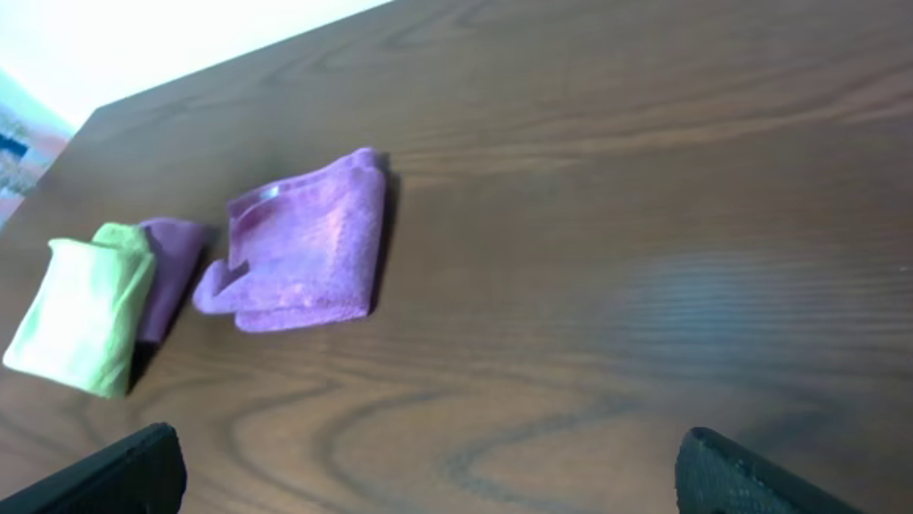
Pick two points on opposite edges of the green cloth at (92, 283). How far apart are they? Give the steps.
Physical size ≈ 16.5 cm
Endpoints: (62, 382), (111, 224)
Size in the image = √((111 - 62)² + (382 - 224)²) = 165 px
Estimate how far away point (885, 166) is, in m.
0.277
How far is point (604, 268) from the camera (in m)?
0.318
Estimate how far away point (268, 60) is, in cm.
74.7
